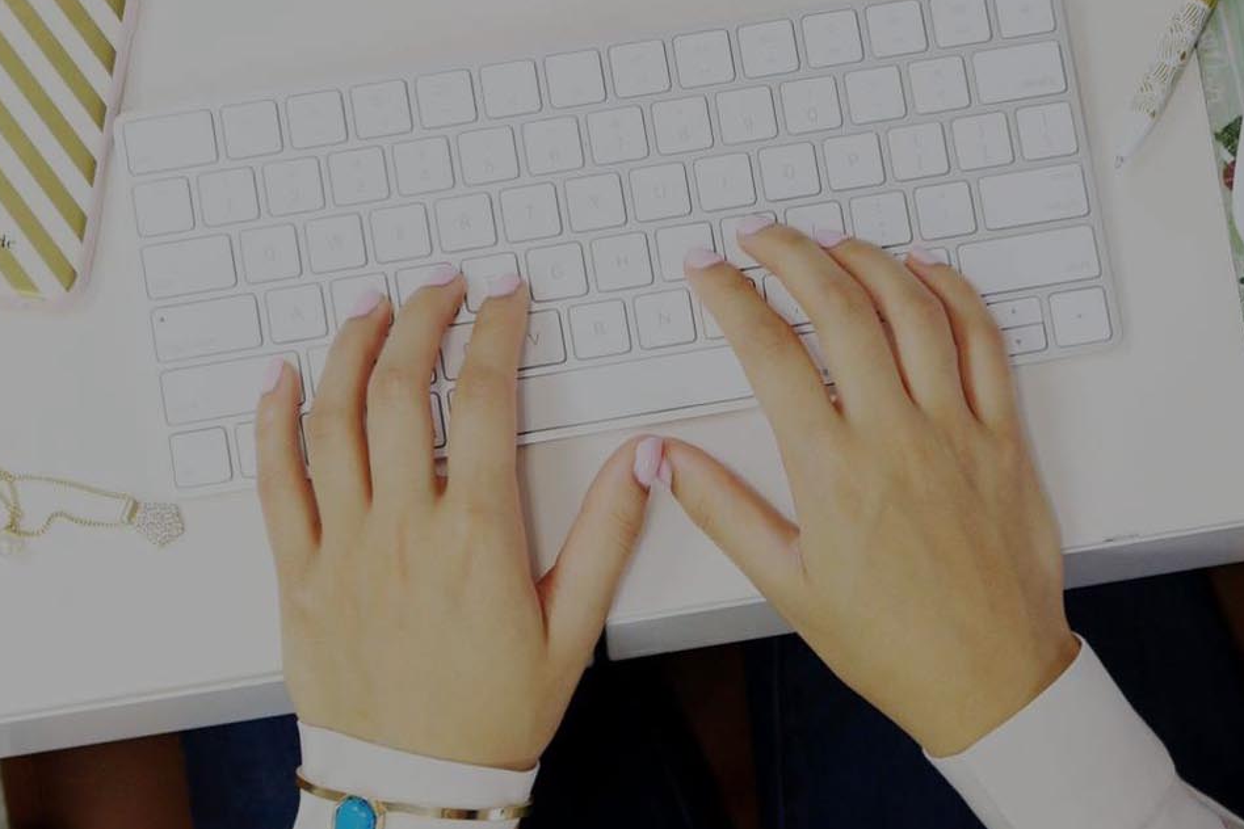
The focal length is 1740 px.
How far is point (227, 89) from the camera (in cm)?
52.9
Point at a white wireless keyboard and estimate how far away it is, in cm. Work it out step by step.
Position in the image: (618, 203)
Edge pixels: (150, 272), (1080, 127)
Size in pixels = sqrt((1080 - 150)^2 + (272 - 127)^2) = 941 px
Real size ≈ 27.7 cm
Depth = focal length * real size / size in pixels = 1740 * 27.7 / 941 = 51.2 cm
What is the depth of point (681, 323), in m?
0.508
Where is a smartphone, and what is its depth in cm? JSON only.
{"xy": [4, 64], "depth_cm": 52.1}
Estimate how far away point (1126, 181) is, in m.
0.518
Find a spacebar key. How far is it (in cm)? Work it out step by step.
Position in the image: (631, 390)
Edge pixels: (520, 407), (744, 371)
Size in pixels = sqrt((744 - 520)^2 + (407 - 371)^2) = 227 px
Real size ≈ 6.6 cm
Depth = focal length * real size / size in pixels = 1740 * 6.6 / 227 = 50.6 cm
